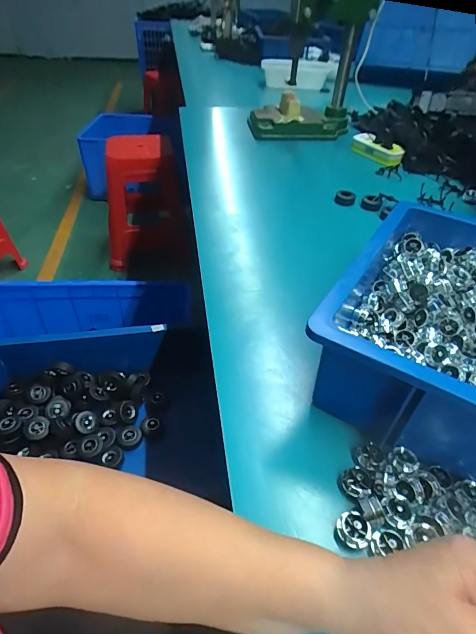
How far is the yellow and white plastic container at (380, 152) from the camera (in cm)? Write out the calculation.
Edges: (352, 139), (401, 160)
Physical span ~ 12.8 cm
Apparent span = sqrt((401 - 352)**2 + (160 - 139)**2) = 53 px
Focal length ~ 400 px
Distance from the camera = focal length * physical span / apparent span = 400 * 12.8 / 53 = 96.6 cm
